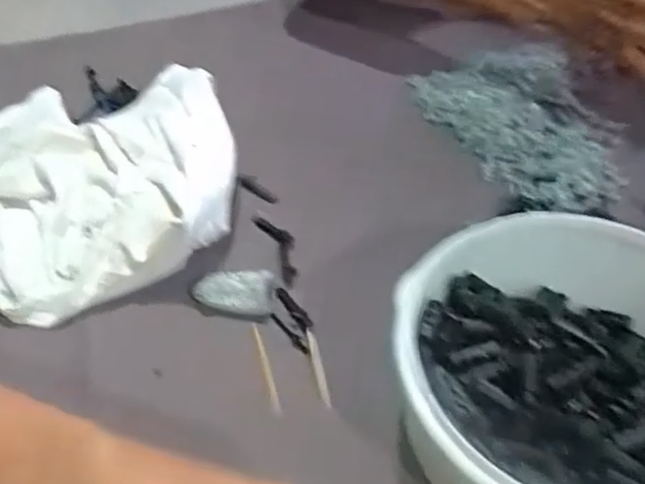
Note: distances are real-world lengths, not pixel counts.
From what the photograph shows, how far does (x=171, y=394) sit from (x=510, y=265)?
197 mm

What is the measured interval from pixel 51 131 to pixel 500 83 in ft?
1.130

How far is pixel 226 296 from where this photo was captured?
1.294ft

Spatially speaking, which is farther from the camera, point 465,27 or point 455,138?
point 465,27

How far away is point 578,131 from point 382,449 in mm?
297

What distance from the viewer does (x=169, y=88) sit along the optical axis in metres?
0.468

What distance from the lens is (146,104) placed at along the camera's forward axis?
0.449 meters

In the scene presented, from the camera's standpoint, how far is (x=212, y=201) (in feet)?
1.338

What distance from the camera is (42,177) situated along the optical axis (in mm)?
428

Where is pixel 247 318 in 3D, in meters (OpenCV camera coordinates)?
(-0.045, 0.046, 0.393)

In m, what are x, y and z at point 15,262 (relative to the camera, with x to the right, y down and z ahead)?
(-0.187, 0.013, 0.394)

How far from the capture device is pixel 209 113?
463 millimetres

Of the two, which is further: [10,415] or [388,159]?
[388,159]

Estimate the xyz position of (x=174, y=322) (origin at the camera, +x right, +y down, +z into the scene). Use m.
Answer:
(-0.088, 0.048, 0.389)

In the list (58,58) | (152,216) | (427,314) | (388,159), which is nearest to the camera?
(427,314)

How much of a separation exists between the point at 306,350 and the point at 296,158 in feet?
0.601

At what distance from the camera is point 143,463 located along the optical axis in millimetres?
232

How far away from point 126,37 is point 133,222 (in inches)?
10.88

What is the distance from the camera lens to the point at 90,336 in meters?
0.377

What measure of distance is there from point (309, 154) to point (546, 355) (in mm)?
251

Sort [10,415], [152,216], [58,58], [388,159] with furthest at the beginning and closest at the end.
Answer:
[58,58]
[388,159]
[152,216]
[10,415]

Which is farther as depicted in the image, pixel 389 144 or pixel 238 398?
pixel 389 144

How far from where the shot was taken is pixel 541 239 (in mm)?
356
